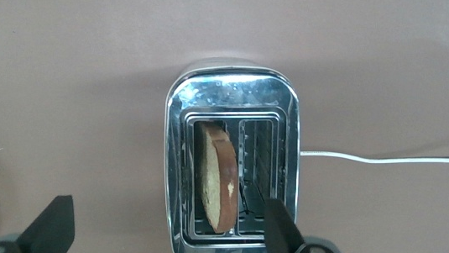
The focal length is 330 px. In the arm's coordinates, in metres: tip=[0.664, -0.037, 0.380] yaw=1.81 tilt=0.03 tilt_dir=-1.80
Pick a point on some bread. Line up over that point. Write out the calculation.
Bread: at (219, 170)
Spot straight below the gripper: (188, 121)
Offset right in the image ~ 0.032 m
Offset up in the image ~ -0.041 m
Image right, in the arm's axes = (cos(yaw), sin(yaw)) = (cos(1.81), sin(1.81)) = (-0.237, 0.972)
Image up, in the arm's axes = (-sin(yaw), cos(yaw)) = (-0.972, -0.237)
Move = offset right * image right + offset up * image up = 0.032 * (-0.237, 0.972) + (-0.041) * (-0.972, -0.237) = (0.032, 0.041) m
Goal = tip + move = (0.664, -0.037) + (0.032, 0.041) = (0.696, 0.004) m
Length of the move = sqrt(0.032**2 + 0.041**2) = 0.052 m
Lined up before moving (within 0.02 m)? 0.052 >= 0.02, so no
